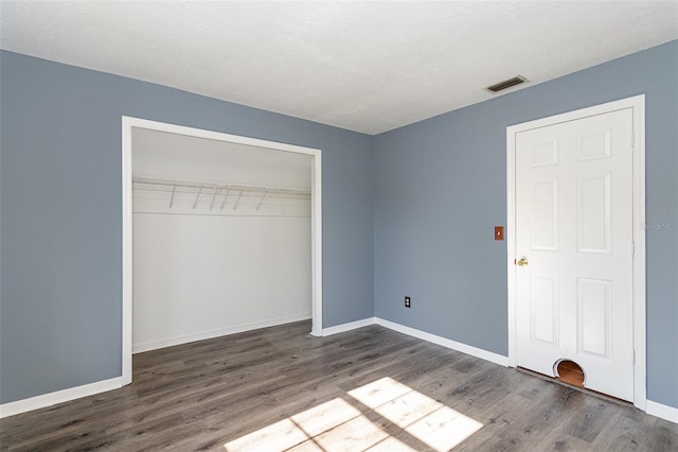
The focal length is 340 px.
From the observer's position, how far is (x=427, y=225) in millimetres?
3842

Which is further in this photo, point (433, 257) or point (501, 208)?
point (433, 257)

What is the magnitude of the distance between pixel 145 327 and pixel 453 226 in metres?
3.41

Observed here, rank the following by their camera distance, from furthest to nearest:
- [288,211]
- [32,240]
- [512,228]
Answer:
1. [288,211]
2. [512,228]
3. [32,240]

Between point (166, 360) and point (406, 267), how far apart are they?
2721 mm

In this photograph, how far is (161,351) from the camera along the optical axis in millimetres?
3508

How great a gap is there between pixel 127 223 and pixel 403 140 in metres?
3.03

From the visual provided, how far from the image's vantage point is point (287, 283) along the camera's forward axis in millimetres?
4621

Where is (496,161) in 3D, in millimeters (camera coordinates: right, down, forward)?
(1485, -605, 3203)

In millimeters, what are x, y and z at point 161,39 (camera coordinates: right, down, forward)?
(-1158, -1214, 2215)

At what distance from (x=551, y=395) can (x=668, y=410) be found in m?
0.66

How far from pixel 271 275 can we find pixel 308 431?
2.53 m

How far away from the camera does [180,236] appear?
3801mm

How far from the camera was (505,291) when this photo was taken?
3.13 meters

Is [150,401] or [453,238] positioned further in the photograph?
[453,238]

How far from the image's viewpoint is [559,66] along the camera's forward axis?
2.58m

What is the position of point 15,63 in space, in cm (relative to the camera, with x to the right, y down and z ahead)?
(-225, -113, 236)

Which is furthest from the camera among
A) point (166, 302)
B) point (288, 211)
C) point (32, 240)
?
point (288, 211)

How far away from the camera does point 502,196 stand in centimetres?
315

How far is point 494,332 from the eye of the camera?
127 inches

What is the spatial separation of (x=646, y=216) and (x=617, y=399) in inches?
52.5

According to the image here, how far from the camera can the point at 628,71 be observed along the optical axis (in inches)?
95.3

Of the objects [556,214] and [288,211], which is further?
[288,211]
